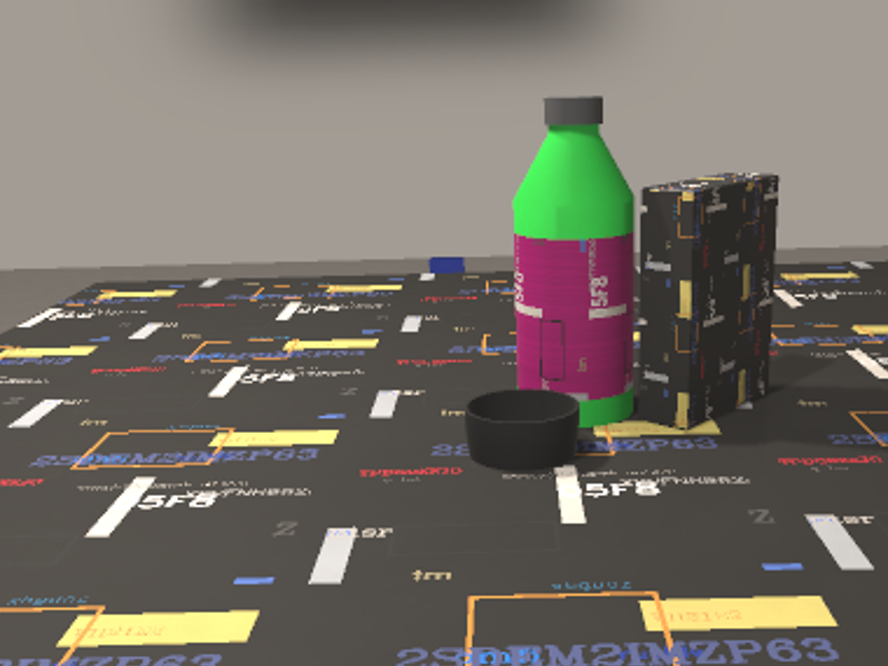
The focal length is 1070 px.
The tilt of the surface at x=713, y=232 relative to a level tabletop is 90°.
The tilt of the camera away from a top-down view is 76°.
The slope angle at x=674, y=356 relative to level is 90°.
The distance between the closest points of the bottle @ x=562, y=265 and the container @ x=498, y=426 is 0.013 m.
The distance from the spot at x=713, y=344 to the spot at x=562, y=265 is 0.091 m.
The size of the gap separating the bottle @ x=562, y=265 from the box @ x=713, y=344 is 0.008 m.
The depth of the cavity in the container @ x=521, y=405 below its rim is 0.020 m.
